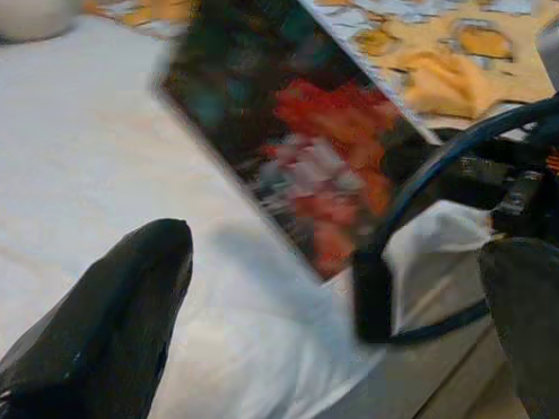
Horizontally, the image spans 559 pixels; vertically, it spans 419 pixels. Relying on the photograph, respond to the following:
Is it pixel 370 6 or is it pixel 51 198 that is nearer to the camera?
pixel 51 198

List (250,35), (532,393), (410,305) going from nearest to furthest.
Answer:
(532,393) < (250,35) < (410,305)

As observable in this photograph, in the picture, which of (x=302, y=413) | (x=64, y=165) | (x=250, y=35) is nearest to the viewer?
(x=250, y=35)

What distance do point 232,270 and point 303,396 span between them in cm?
13.5

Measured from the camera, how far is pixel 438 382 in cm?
66.1

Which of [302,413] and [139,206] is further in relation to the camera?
[139,206]

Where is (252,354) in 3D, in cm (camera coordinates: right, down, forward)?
(-2.2, 12.2, 39.1)

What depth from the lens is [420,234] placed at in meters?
0.488

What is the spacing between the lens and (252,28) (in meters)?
0.258

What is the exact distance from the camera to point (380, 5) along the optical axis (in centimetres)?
99.0

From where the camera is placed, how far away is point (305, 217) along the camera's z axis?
11.93 inches

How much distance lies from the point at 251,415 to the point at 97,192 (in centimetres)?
35.0

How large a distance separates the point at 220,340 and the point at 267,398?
0.201 feet

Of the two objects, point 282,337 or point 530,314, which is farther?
point 282,337

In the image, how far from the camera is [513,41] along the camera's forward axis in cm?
78.5

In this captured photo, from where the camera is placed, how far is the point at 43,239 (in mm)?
521

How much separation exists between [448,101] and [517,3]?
455 mm

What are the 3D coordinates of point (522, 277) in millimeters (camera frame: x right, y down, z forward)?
(45, 13, 83)

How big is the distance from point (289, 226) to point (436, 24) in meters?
0.735

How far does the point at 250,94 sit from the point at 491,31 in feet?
2.394

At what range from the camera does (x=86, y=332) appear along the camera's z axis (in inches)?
2.50

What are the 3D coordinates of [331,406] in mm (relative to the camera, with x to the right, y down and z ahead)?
(49, 183, 429)

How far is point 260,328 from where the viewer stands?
407 millimetres
